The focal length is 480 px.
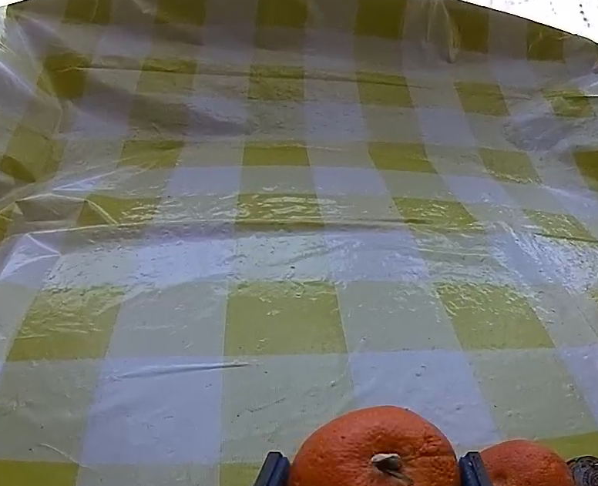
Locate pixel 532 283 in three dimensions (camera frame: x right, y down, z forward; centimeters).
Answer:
(14.5, 2.1, 27.1)

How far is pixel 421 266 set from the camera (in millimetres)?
278

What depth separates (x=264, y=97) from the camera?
0.474m

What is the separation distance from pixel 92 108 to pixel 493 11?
18.84 inches

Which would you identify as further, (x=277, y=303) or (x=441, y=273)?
(x=441, y=273)

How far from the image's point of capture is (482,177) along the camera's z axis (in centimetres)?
41.5

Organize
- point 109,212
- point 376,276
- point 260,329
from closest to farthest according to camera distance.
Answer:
point 260,329 → point 376,276 → point 109,212

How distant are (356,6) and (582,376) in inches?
18.52

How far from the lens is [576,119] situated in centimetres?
47.8

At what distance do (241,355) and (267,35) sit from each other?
41.4 centimetres

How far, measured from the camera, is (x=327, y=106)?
0.476m

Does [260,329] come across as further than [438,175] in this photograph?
No

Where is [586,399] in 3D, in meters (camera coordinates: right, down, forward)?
(0.139, 0.071, 0.191)

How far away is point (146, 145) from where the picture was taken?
42.4 centimetres

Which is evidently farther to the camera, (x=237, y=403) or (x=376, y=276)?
(x=376, y=276)

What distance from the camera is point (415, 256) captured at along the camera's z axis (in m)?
0.287

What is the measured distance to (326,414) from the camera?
0.599 feet

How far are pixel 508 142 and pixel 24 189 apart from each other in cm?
46.6

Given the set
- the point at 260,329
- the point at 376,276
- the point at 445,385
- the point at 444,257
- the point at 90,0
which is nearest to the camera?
the point at 445,385

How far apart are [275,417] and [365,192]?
0.718 ft

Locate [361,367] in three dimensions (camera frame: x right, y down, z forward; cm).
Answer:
(2.8, 5.5, 20.6)

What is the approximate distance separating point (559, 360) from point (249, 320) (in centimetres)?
16.1

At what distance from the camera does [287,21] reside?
506mm
